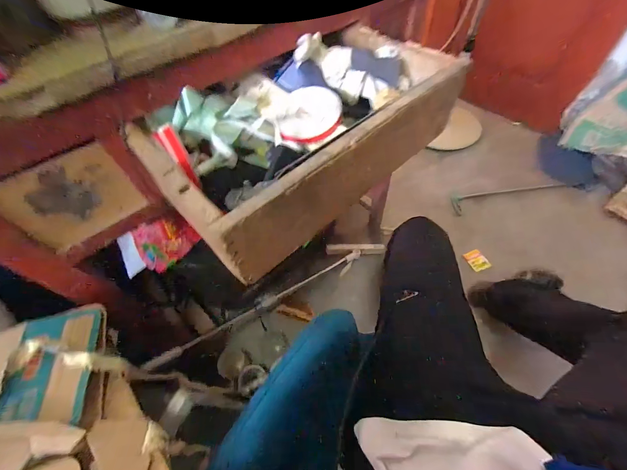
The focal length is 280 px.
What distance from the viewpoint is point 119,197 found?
39.7 cm

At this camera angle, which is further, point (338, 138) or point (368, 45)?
point (368, 45)

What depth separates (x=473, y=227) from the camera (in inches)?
44.45

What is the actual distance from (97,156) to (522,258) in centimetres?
131.3

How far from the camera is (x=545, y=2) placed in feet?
3.825

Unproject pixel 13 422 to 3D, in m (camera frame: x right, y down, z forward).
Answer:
(-0.323, 0.202, 0.304)

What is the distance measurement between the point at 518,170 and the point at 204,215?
1.411 metres

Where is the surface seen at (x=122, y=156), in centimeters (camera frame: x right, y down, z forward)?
(-24.7, -10.1, 36.6)

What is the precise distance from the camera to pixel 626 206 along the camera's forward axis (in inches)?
40.83

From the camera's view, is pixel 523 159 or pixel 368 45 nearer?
pixel 368 45

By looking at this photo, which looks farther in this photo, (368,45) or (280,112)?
(368,45)

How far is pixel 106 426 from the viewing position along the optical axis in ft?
1.011

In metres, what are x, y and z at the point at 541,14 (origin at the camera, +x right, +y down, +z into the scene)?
(0.965, -0.934, 1.197)

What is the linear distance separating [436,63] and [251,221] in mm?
389

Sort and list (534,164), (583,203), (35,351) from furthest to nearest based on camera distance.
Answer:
(534,164) → (583,203) → (35,351)

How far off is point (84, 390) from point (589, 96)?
1.757 metres

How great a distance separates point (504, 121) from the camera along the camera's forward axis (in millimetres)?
1350

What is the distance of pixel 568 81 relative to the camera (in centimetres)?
125.8

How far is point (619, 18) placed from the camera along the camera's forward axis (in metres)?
1.038

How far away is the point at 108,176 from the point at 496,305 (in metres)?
0.965

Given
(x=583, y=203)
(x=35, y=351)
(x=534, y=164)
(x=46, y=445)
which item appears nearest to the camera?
(x=46, y=445)

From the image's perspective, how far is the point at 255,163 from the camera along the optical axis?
427mm

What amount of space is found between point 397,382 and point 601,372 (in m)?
0.294
